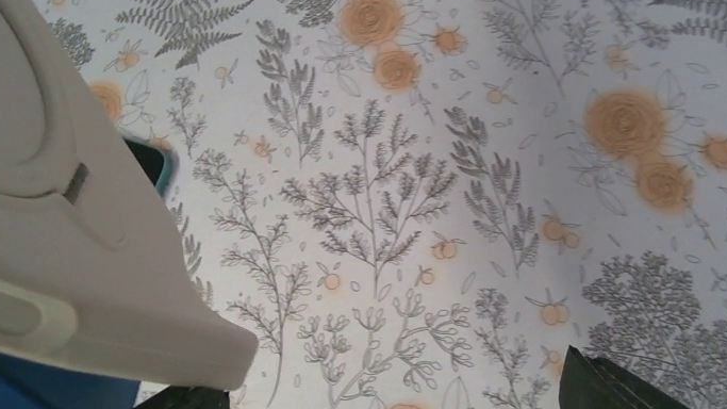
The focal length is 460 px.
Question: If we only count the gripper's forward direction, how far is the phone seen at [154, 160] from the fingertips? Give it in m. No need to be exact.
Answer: around 0.20 meters

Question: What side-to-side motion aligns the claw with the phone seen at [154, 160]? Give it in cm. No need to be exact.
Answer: 16 centimeters to the left

